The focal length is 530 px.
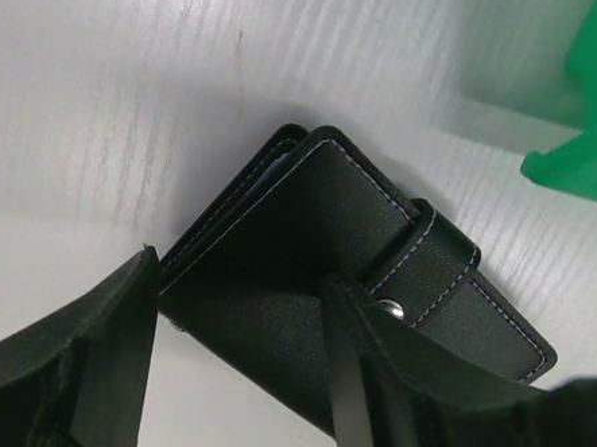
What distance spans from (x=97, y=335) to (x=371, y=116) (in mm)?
91

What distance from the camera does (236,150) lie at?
149 millimetres

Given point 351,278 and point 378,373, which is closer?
point 378,373

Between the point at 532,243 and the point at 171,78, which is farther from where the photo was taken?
the point at 532,243

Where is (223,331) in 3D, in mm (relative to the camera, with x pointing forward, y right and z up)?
(152, -22, -31)

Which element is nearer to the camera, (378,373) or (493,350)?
(378,373)

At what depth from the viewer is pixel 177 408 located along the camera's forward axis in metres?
0.191

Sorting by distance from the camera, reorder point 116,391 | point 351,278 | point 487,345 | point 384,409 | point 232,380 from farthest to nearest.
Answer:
point 232,380 → point 487,345 → point 351,278 → point 116,391 → point 384,409

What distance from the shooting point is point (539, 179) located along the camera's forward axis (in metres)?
0.123

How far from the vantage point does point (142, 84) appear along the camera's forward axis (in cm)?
14.0

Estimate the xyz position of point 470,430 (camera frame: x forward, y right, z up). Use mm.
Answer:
(45, 14, -17)

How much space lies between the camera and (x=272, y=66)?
13.9 centimetres

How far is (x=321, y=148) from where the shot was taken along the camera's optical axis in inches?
5.27

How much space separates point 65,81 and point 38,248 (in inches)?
2.16

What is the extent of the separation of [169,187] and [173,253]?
19 mm

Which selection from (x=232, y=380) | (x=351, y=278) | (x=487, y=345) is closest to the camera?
(x=351, y=278)

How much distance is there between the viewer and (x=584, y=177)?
0.114 m

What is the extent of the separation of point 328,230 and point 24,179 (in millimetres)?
91

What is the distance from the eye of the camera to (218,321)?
0.150 metres

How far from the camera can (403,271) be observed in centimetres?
14.5

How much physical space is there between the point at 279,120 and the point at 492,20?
6.0 cm

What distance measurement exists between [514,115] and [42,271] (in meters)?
0.149

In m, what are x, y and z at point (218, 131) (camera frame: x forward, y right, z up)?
(0.146, -0.022, 0.026)
